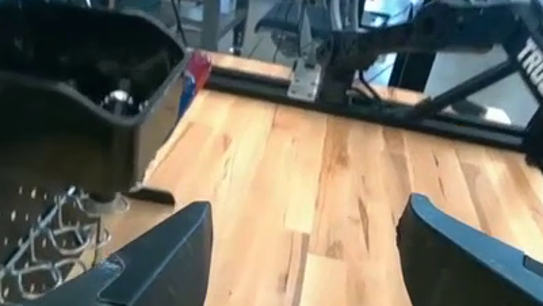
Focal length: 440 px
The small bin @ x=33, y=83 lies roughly 13.4 centimeters from the fingertips.
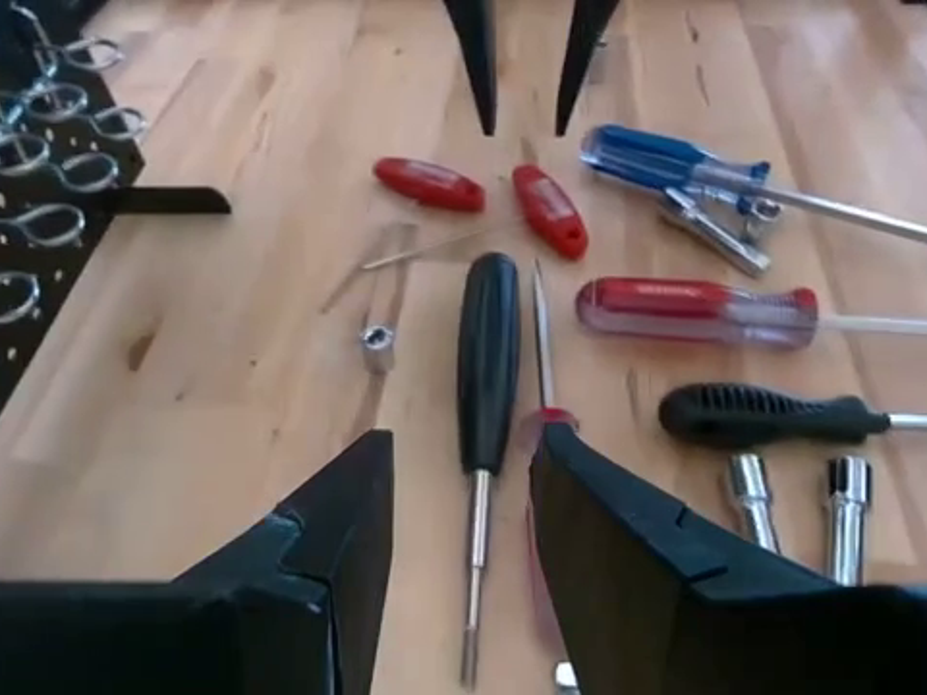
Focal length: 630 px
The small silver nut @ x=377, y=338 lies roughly 20.0 centimeters from the fingertips.
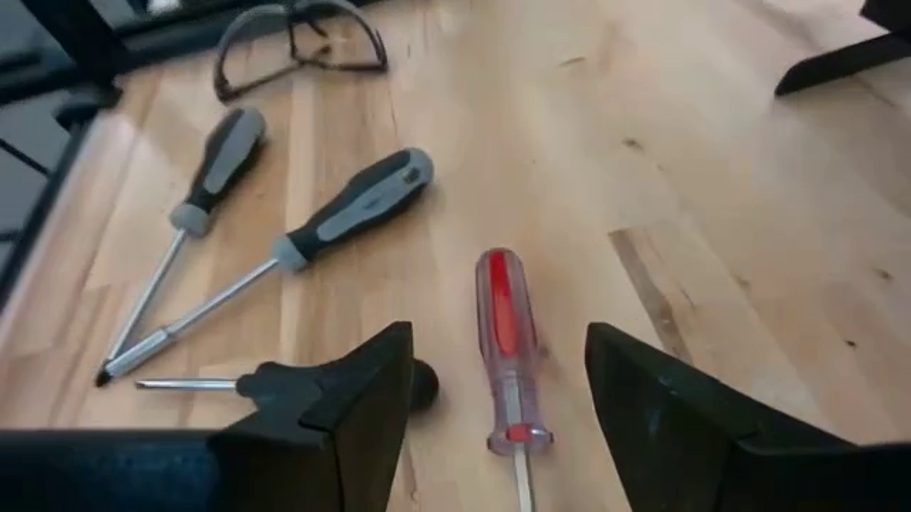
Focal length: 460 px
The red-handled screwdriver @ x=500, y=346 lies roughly 8.3 centimeters from the fingertips.
